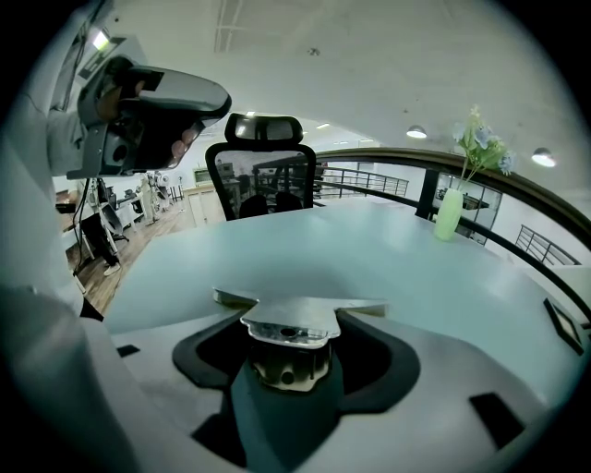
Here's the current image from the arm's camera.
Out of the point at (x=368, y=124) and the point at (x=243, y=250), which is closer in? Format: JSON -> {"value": "point at (x=243, y=250)"}
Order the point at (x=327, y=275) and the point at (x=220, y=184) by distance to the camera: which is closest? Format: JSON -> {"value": "point at (x=327, y=275)"}
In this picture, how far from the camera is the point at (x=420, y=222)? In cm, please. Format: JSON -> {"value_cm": 35.0}
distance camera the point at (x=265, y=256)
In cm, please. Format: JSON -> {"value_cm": 19.7}
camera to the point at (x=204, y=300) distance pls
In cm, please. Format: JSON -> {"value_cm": 12.4}
